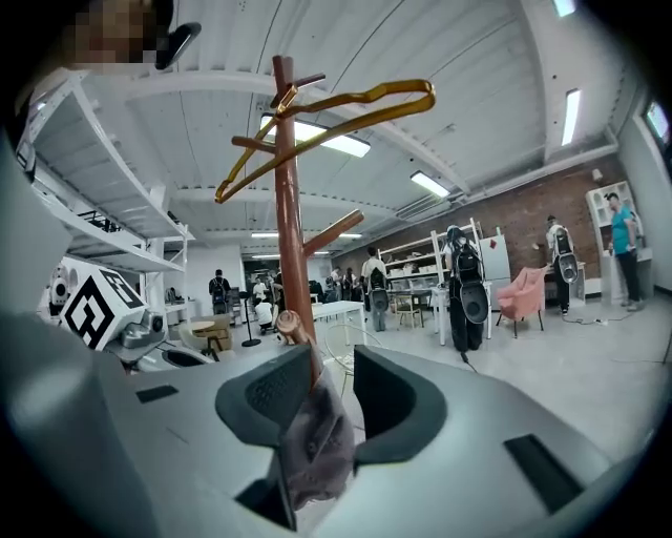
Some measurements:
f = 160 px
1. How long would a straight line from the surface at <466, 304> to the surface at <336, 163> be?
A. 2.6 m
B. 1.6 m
A
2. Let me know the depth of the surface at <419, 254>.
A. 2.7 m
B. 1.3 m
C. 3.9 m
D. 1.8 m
C
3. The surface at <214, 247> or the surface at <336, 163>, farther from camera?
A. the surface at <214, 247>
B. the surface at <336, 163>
A
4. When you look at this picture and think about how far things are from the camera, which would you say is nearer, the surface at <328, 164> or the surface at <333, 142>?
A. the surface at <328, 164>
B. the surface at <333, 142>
B
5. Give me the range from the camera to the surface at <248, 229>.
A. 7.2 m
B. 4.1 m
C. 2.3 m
B
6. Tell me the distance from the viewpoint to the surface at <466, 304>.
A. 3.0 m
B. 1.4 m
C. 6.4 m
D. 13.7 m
B
